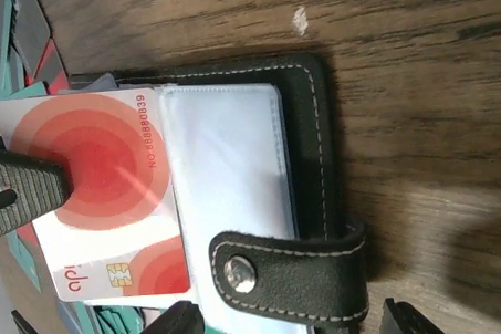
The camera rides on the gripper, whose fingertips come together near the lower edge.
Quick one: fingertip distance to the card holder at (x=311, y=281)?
Approx. 1 centimetre.
